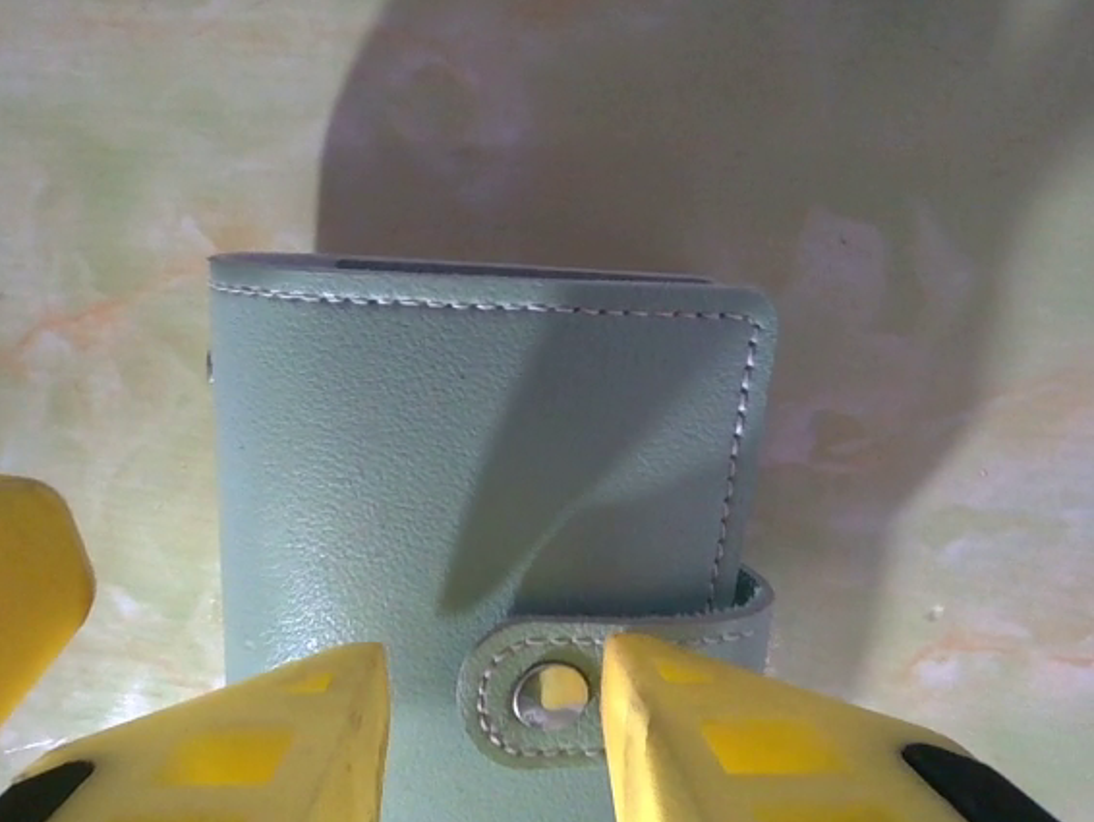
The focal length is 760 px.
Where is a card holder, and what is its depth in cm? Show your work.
Position in the image: (486, 467)
Edges: (222, 546), (738, 554)
Apparent size = √((738 − 222)² + (554 − 546)²) = 516 px
Real size ≈ 6.9 cm
Depth = focal length × real size / apparent size = 760 × 6.9 / 516 = 10.2 cm
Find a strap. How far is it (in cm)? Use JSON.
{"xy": [731, 635], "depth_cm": 9.7}
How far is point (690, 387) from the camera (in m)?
0.092
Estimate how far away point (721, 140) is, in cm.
10.6
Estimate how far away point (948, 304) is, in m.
0.106
